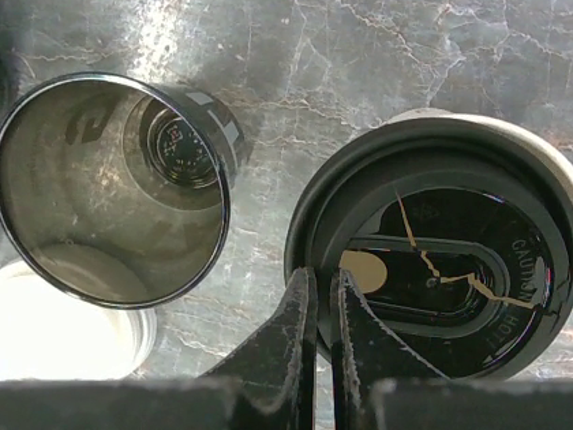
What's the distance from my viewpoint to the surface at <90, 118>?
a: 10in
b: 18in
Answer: a
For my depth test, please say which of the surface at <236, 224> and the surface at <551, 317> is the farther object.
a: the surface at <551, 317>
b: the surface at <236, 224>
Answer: b
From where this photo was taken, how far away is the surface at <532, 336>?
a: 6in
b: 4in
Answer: a
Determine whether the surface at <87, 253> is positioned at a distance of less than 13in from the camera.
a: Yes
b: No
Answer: a
